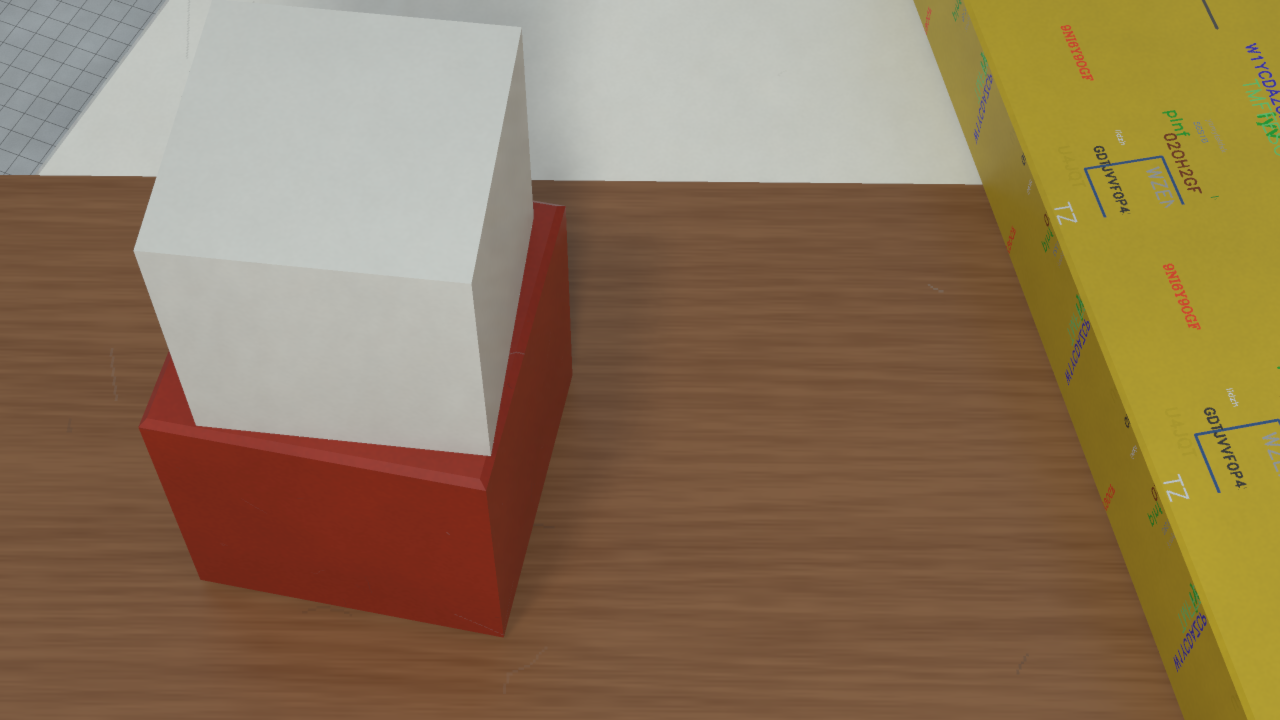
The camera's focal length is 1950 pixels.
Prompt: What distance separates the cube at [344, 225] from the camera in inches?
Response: 9.9 inches

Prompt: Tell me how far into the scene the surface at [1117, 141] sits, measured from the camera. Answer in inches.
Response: 13.7 inches

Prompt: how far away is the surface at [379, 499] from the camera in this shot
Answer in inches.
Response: 11.4 inches

